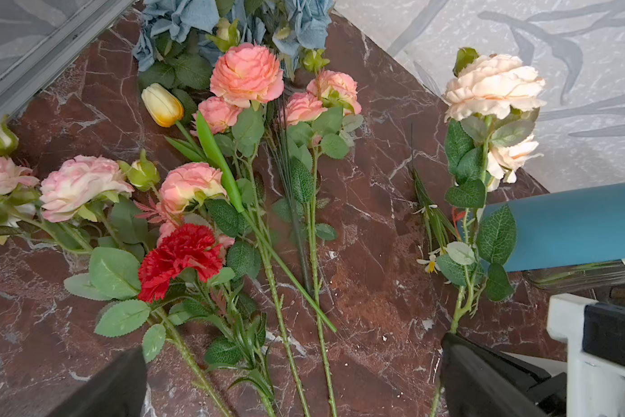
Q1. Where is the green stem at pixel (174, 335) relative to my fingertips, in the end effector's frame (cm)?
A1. left 11; down 15; forward 13

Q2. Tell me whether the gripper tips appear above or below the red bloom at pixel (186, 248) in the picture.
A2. below

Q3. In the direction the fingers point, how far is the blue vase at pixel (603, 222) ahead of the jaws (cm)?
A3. 22

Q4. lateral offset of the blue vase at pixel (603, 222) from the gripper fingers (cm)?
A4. right 34

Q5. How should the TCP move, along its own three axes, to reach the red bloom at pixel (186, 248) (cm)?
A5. left 9; down 6; forward 14

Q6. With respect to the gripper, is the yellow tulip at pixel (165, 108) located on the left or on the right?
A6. left

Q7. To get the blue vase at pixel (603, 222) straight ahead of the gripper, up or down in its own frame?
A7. down

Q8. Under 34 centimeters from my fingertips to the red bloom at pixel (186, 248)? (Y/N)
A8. Y

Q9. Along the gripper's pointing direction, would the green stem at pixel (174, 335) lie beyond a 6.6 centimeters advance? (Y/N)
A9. Y

